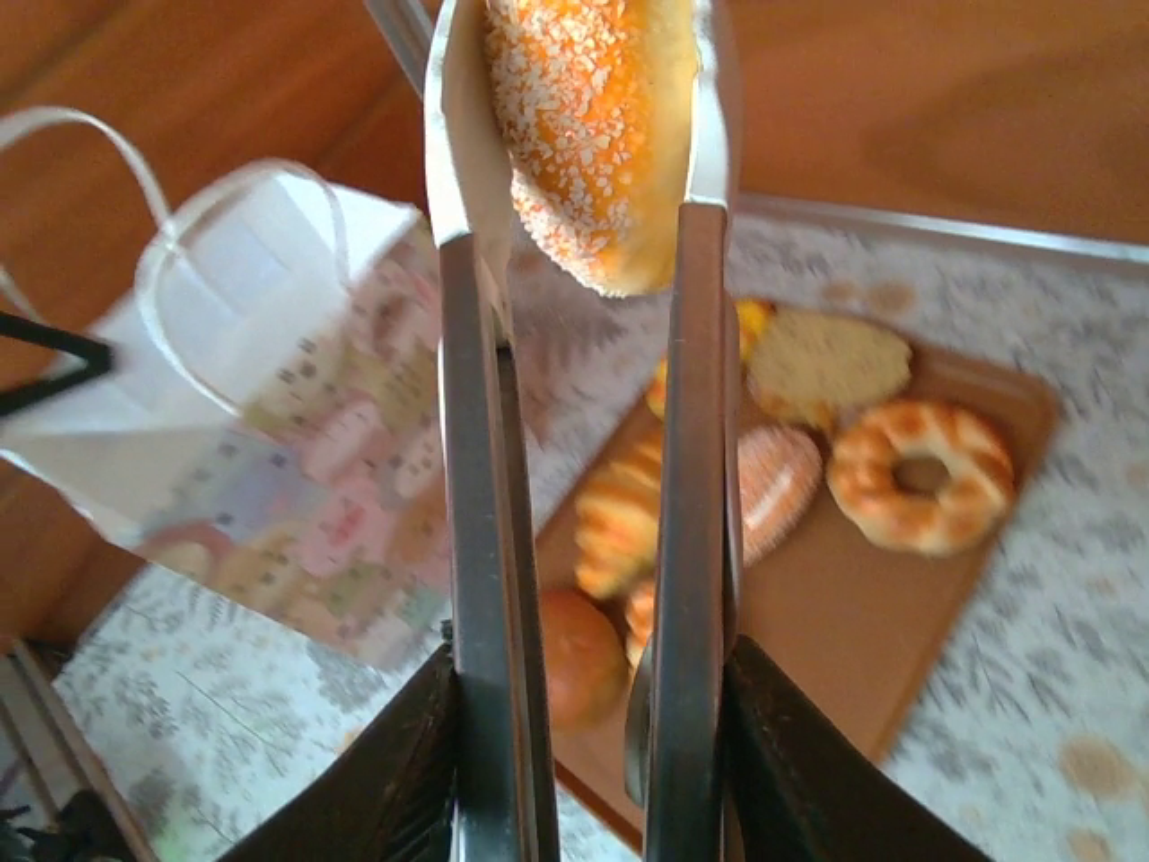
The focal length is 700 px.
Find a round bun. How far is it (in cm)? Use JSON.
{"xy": [584, 659], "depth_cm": 42.6}
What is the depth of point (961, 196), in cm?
55.4
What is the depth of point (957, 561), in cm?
41.5
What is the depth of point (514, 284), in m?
0.715
